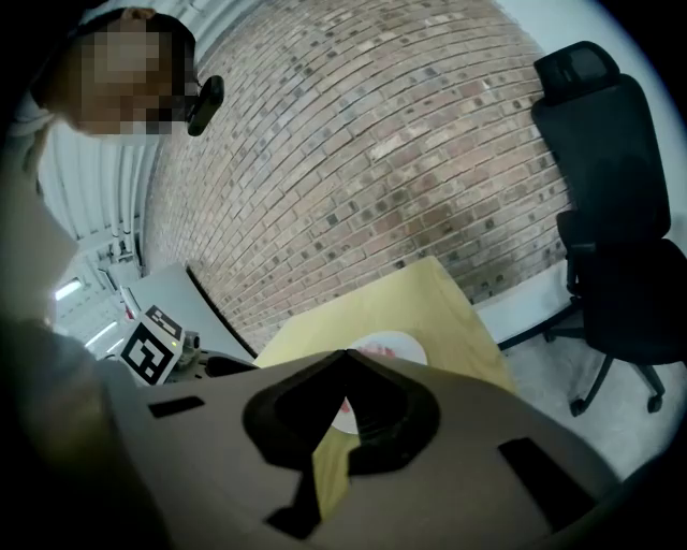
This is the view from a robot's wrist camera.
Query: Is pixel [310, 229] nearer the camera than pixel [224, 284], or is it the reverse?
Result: Pixel [310, 229].
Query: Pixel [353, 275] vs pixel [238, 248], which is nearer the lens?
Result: Pixel [353, 275].
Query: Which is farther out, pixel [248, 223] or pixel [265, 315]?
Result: Pixel [265, 315].
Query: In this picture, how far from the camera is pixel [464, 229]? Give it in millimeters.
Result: 512 millimetres.
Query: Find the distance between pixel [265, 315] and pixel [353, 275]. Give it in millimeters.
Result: 721 millimetres.
